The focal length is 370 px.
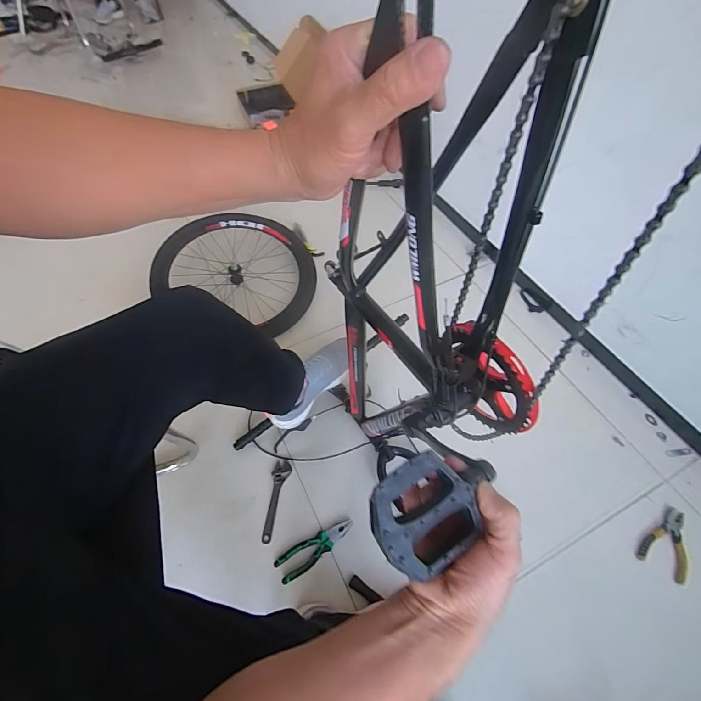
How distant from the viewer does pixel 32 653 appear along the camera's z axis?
29.7 cm

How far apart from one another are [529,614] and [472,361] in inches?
24.74

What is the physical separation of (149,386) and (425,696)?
17.21 inches

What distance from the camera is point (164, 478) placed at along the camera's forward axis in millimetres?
892

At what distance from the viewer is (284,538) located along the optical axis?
0.827 m

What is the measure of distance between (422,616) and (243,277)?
3.605 ft

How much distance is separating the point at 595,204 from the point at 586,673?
3.371ft

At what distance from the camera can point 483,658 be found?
71.3 cm

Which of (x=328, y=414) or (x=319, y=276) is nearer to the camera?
(x=328, y=414)

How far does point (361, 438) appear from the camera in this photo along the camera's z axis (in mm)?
936

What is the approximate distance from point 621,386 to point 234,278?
1171 millimetres

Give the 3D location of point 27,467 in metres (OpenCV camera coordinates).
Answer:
(-0.363, 0.131, 0.399)

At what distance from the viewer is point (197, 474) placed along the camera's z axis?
2.971 ft

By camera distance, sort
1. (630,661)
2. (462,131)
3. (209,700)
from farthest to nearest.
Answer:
(630,661)
(462,131)
(209,700)

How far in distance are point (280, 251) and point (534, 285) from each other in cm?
83.1

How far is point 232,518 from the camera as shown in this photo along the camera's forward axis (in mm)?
864

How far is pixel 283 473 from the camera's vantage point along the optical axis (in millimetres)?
905

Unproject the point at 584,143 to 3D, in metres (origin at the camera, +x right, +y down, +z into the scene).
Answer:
(0.557, -0.497, 0.902)

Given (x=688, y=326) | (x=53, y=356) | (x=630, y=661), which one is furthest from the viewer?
(x=688, y=326)

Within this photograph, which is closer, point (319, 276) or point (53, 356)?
point (53, 356)

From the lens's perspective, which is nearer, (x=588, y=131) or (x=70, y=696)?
(x=70, y=696)

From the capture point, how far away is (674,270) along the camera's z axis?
812 mm

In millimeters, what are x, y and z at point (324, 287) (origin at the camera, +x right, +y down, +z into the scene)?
(-91, -213, 1243)
